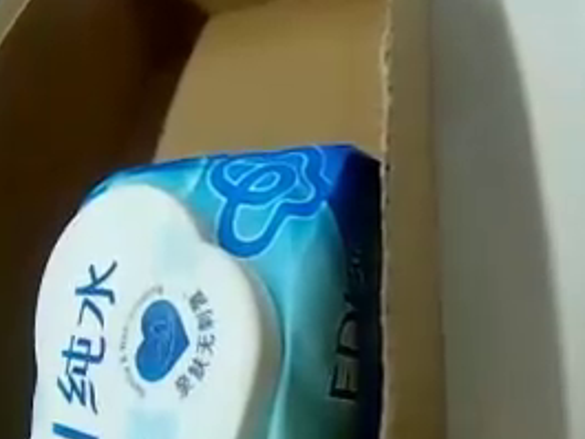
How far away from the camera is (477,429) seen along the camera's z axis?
110 millimetres

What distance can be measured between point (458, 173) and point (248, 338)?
9.8 cm

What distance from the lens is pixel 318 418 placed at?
8.4cm

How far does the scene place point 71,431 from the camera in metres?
0.09

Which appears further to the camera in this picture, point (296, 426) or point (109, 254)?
point (109, 254)

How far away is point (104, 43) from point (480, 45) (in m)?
0.17

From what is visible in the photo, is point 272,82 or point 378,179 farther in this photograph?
point 272,82

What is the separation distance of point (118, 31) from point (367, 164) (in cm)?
16.5

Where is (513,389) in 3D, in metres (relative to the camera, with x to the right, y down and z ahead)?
(0.059, 0.047, 0.111)

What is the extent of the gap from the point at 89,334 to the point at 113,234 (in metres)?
0.02

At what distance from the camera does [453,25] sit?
0.18 m

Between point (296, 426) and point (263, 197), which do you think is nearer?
point (296, 426)

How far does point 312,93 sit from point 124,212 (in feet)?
0.34

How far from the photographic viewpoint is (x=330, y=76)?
0.620 ft

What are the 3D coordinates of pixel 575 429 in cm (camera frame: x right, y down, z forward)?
(7.3, 5.6, 9.8)

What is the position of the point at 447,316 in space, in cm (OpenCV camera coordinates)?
(4.4, 2.8, 12.7)

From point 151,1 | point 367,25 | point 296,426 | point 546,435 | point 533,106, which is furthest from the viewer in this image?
point 151,1

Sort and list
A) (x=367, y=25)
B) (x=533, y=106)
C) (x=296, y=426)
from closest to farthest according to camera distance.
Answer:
1. (x=296, y=426)
2. (x=533, y=106)
3. (x=367, y=25)

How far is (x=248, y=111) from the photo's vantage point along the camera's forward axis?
19.7 cm

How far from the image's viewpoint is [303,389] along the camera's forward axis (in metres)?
0.08

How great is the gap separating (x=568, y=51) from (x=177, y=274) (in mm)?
164

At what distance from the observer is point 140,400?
84mm

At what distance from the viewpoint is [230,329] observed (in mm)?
83
